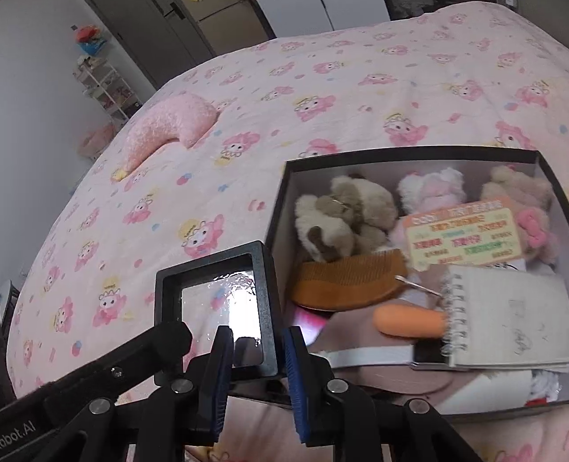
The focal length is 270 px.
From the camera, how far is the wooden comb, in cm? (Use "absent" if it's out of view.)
22.5
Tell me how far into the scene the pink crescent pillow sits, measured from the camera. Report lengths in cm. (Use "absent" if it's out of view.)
65.4
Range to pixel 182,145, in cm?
65.0
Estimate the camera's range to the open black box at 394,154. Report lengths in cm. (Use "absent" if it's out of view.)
26.0
